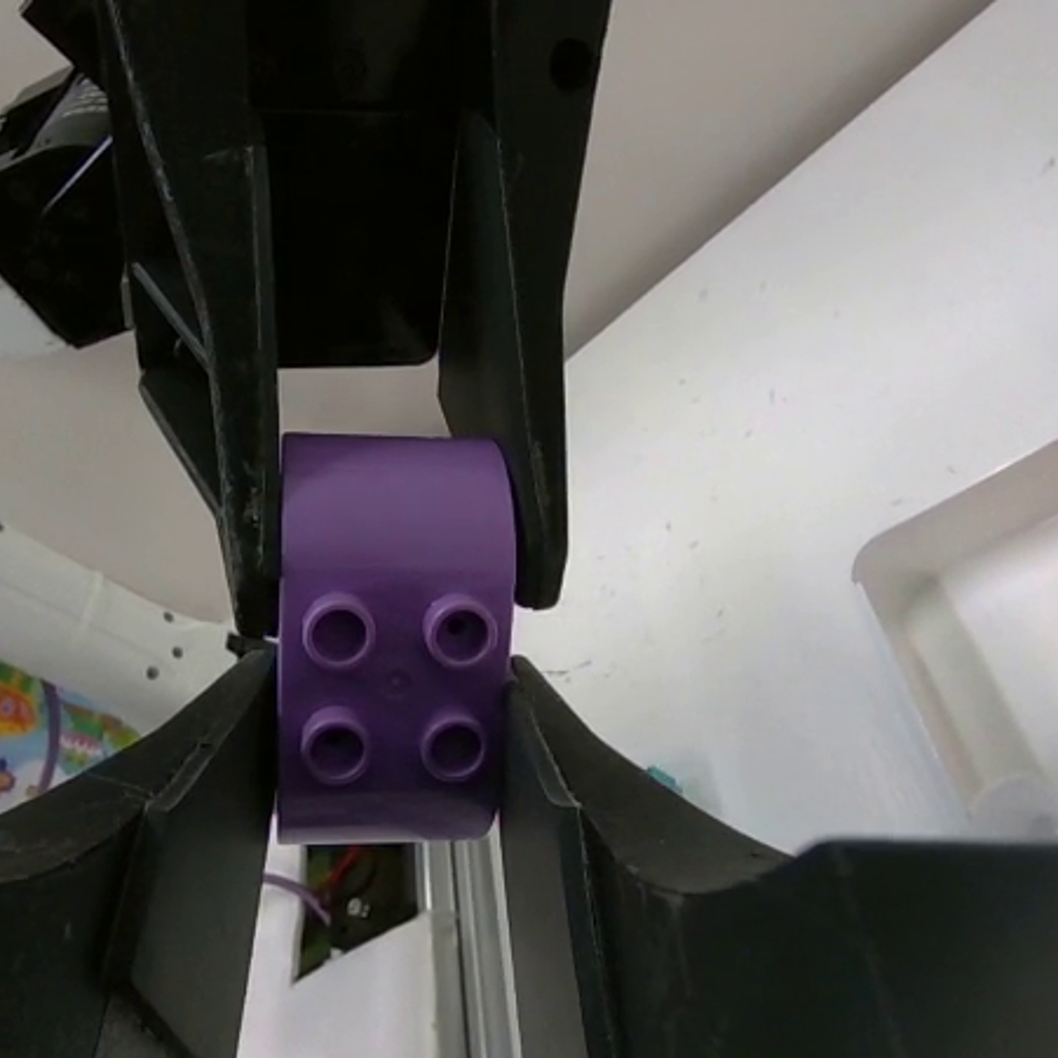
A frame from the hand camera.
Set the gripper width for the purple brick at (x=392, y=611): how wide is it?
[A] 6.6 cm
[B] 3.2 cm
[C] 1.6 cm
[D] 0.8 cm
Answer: [B] 3.2 cm
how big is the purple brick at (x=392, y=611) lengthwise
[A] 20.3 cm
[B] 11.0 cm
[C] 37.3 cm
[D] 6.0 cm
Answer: [D] 6.0 cm
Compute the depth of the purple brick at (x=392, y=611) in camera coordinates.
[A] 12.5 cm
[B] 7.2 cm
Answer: [A] 12.5 cm
